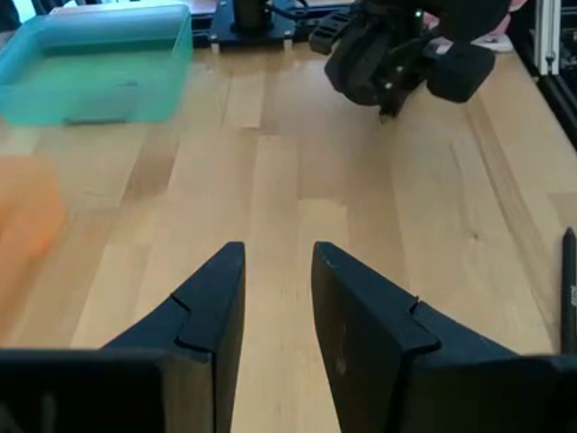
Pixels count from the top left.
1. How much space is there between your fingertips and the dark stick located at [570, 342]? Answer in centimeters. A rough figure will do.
33 centimeters
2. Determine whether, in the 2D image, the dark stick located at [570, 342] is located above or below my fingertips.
below
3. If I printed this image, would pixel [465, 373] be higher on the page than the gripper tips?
no
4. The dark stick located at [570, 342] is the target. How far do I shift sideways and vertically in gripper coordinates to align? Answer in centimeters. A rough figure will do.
right by 23 centimeters, down by 16 centimeters
